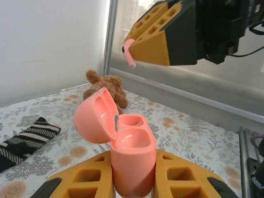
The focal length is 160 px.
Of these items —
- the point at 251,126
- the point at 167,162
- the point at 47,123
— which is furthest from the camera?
the point at 251,126

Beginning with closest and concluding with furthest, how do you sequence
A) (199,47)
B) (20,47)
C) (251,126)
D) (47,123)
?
(199,47), (47,123), (20,47), (251,126)

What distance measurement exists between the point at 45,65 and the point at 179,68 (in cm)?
61.4

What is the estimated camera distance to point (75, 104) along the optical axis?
0.629 meters

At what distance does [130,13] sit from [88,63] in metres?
0.345

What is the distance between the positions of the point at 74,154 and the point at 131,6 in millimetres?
773

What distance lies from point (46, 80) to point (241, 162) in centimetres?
77.8

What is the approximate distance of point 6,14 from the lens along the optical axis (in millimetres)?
504

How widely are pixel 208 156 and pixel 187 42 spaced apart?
43.1 cm

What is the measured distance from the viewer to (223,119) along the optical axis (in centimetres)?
75.6

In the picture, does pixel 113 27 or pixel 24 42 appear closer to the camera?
pixel 24 42

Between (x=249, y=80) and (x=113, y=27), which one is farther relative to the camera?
(x=113, y=27)

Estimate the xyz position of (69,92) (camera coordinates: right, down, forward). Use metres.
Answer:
(-0.266, -0.027, 0.709)

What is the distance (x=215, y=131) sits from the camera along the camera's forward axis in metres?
0.619

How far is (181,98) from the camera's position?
0.836 m

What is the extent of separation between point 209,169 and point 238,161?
0.124 m

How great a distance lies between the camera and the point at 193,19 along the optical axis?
0.471 ft

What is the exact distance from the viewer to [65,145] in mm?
417

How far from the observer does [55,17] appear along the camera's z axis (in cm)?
63.2

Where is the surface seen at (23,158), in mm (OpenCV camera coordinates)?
(-237, 131, 356)

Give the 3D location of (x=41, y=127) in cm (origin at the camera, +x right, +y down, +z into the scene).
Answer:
(-24.7, 7.9, 44.7)

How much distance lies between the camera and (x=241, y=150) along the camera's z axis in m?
0.535

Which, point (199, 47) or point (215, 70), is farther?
point (215, 70)
